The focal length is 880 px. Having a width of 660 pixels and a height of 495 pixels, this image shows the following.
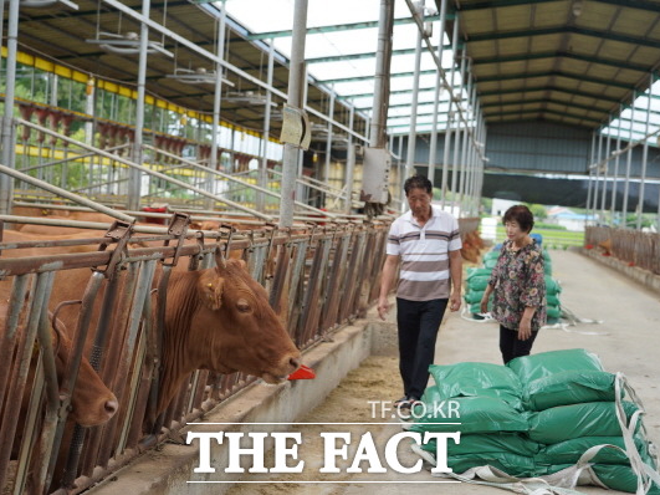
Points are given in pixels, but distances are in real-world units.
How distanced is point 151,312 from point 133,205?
994cm

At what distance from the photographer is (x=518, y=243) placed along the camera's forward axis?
6.51 metres

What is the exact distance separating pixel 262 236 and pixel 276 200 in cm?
2668

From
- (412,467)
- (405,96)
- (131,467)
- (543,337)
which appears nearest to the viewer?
(131,467)

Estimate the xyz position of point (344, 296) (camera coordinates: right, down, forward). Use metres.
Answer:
(0.15, 0.48, 8.67)

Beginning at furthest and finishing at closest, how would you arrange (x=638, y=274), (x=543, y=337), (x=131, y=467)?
(x=638, y=274) > (x=543, y=337) > (x=131, y=467)

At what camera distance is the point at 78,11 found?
60.8ft

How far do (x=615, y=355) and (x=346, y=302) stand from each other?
10.6ft

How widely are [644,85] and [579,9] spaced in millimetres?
13629

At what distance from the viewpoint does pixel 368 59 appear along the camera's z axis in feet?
83.1

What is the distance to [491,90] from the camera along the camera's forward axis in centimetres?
3643

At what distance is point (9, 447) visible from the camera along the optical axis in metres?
2.80

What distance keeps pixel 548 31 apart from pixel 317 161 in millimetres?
25232

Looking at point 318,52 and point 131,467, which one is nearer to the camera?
point 131,467

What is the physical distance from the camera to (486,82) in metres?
34.2

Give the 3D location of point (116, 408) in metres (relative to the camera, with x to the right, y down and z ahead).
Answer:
(-0.72, 0.54, 2.96)

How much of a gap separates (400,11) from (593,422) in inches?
674

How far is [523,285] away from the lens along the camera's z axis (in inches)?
254

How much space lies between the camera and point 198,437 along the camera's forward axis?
4.35 m

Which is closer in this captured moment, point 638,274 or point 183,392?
point 183,392

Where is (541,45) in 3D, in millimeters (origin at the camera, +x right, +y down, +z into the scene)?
(6473, -6188, 27036)

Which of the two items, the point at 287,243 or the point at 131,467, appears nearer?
the point at 131,467

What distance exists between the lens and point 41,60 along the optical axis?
22724 millimetres
